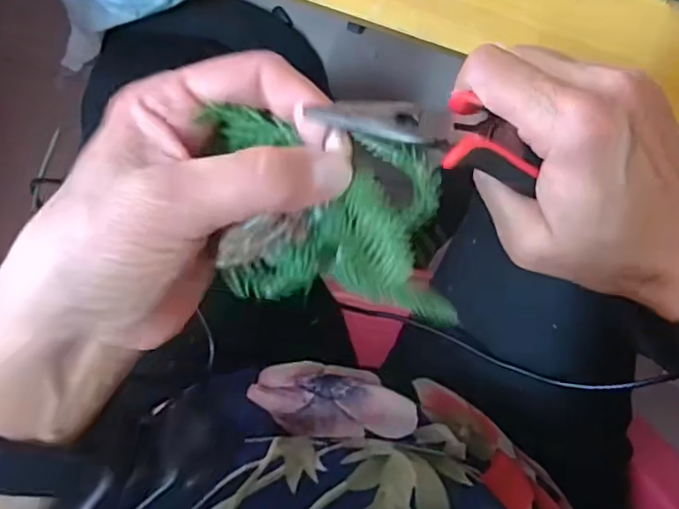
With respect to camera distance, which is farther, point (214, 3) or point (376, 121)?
point (214, 3)

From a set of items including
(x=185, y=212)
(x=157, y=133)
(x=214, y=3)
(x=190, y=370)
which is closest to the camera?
(x=185, y=212)

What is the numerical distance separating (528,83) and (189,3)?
657 mm

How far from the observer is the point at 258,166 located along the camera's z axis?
185 mm

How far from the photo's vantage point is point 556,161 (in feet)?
0.64

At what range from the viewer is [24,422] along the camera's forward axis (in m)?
0.22

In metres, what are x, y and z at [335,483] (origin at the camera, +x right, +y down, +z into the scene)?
(0.002, 0.104, 0.295)

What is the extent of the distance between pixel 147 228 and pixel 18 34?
957 millimetres

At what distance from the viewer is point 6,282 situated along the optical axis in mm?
204

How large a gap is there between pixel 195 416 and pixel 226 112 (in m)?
0.12

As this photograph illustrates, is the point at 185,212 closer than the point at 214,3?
Yes

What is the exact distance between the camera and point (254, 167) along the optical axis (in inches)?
7.29

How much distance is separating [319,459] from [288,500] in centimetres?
2.3

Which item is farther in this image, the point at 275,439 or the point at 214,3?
the point at 214,3

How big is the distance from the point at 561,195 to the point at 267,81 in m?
0.11

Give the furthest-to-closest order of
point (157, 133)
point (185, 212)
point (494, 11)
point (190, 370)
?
point (190, 370) > point (494, 11) > point (157, 133) > point (185, 212)

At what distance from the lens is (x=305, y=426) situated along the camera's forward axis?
35.2 cm

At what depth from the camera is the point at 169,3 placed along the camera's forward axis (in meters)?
0.74

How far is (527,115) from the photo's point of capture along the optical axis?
0.637 feet

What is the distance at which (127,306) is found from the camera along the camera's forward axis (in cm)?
20.0

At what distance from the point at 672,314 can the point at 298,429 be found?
0.714 ft

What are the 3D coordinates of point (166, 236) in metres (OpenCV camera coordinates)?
(-0.048, -0.006, 0.185)

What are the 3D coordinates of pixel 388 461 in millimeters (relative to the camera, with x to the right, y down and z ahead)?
(27, 97, 299)
